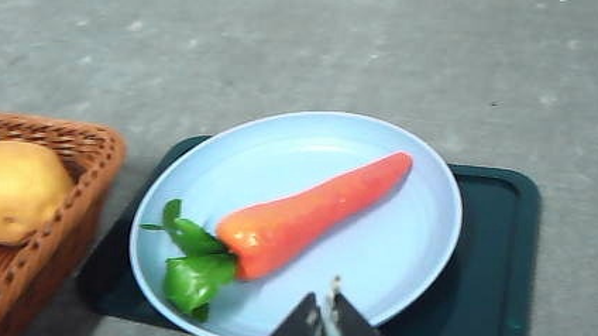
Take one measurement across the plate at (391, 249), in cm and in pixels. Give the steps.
Real span ≈ 19.4 cm
Opposite edges: (129, 257), (458, 195)
Span in pixels = √((458 − 129)² + (257 − 195)²) = 335 px
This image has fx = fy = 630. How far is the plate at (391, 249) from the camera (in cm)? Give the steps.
Distance from the camera = focal length × real span ÷ span in pixels = 630 × 19.4 ÷ 335 = 36.5 cm
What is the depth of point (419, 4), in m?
0.617
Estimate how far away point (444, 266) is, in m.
0.373
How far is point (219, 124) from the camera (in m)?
0.510
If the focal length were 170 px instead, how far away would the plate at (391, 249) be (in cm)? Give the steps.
Distance from the camera = focal length × real span ÷ span in pixels = 170 × 19.4 ÷ 335 = 9.8 cm
